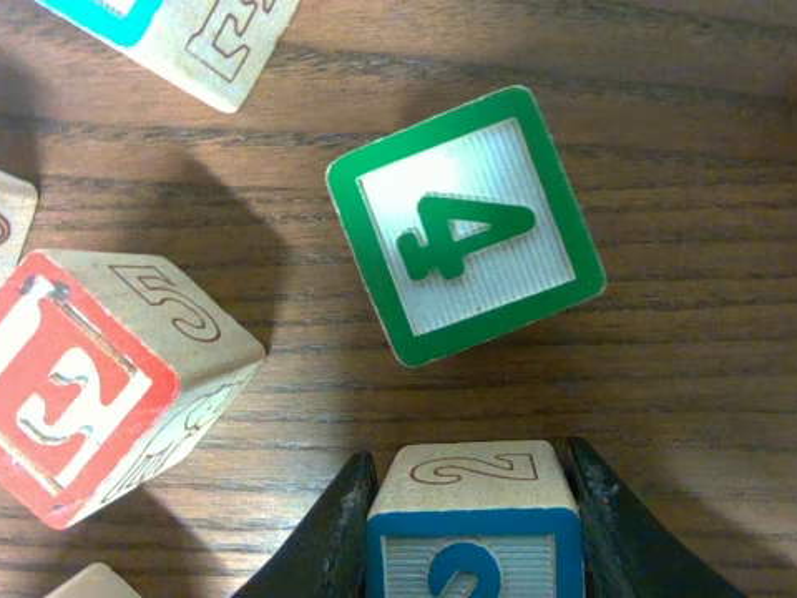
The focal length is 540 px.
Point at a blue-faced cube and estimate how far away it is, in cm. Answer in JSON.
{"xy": [472, 517], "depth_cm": 7.3}
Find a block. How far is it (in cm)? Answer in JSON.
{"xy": [85, 382], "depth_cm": 7.5}
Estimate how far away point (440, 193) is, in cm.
7.2
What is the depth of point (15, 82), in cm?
10.7
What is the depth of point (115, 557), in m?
0.108
